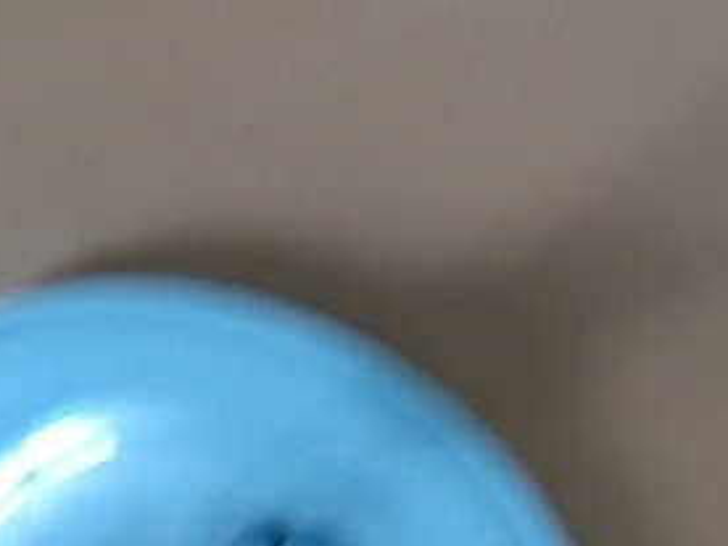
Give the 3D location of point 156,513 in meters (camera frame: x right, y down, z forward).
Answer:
(-0.047, 0.055, 0.233)

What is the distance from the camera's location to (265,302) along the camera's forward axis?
0.23 metres

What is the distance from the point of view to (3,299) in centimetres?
23.6

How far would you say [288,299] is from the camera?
0.748ft

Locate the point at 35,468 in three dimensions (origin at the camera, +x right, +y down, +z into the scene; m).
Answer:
(-0.075, 0.045, 0.233)

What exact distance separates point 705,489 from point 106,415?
0.439ft

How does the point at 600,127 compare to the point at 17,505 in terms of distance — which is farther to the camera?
the point at 17,505

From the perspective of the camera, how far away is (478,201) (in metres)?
0.22

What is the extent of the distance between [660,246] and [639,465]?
1.93 inches

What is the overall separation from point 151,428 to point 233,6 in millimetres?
94

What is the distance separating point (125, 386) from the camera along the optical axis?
0.22 metres

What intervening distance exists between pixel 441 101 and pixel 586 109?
0.03 metres

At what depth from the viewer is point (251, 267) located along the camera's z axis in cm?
22.8

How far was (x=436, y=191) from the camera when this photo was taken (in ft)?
0.72

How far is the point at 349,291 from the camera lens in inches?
8.91

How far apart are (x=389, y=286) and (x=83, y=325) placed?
66 mm

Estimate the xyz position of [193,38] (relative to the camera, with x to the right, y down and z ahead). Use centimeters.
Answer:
(-3.7, -5.1, 22.1)

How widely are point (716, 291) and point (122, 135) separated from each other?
0.437ft

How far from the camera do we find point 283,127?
222mm
